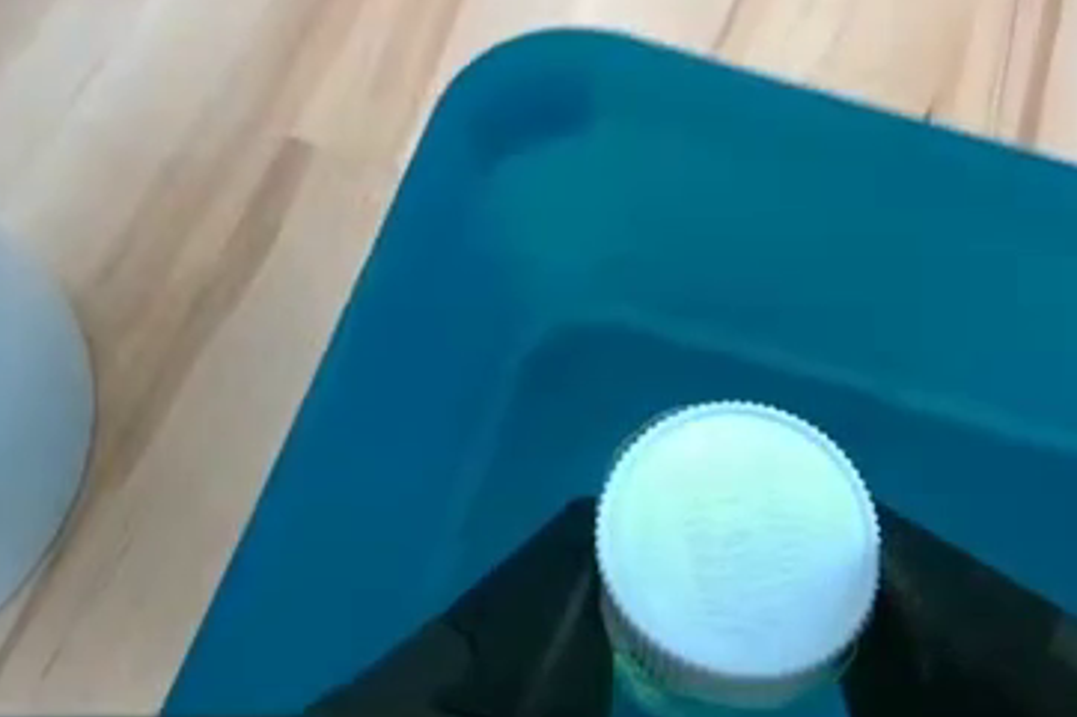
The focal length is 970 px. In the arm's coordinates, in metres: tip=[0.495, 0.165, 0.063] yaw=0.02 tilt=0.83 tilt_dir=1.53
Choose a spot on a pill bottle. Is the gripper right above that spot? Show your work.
Pill bottle: pixel (733, 557)
Where the gripper would land: (732, 539)
Offset right in the picture ≈ -0.003 m
Offset up in the picture ≈ -0.009 m
Picture right, in the arm's axes = (cos(yaw), sin(yaw)) = (cos(0.02), sin(0.02)) = (1.000, 0.020)
Picture up, in the arm's axes = (-sin(yaw), cos(yaw)) = (-0.020, 1.000)
Move = offset right × picture right + offset up × picture up = -0.003 × (1.000, 0.020) + (-0.009) × (-0.020, 1.000) = (-0.003, -0.009) m
Target = tip + move = (0.495, 0.165) + (-0.003, -0.009) = (0.492, 0.156) m
Distance to move = √((-0.003)² + (-0.009)²) = 0.009 m
Lined up (within 0.02 m)? 0.009 < 0.02, so yes
